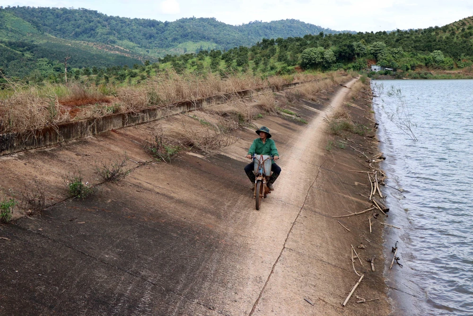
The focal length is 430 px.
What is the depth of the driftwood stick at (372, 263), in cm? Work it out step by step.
Endpoints: (372, 257), (372, 271)
Physical size ≈ 23.2 cm
Apparent size = 271 − 257 = 14 px
Distance = focal length × physical size / apparent size = 430 × 23.2 / 14 = 712.6 cm
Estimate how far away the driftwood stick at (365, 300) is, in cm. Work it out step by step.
Endpoints: (357, 298), (378, 300)
Physical size ≈ 28.0 cm
Apparent size = √((378 − 357)² + (300 − 298)²) = 21 px
Distance = focal length × physical size / apparent size = 430 × 28.0 / 21 = 573.3 cm
